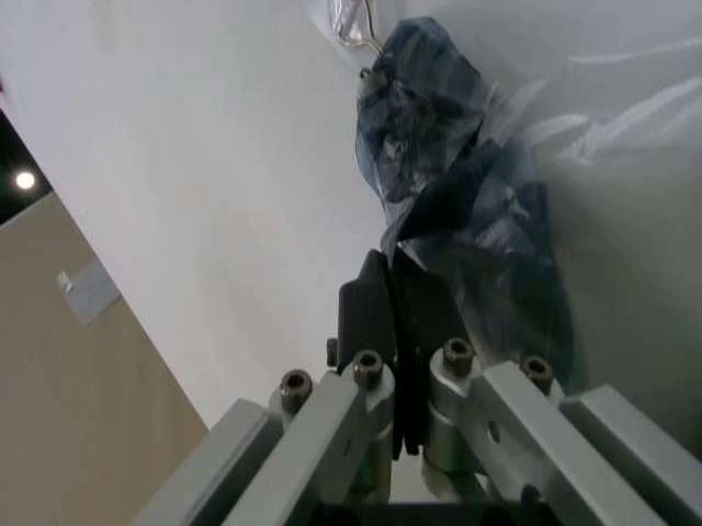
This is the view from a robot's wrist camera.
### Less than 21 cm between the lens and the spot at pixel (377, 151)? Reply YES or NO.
YES

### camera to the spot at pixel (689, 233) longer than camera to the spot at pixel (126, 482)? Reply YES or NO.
NO

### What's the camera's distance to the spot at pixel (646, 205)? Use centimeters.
10.1 cm

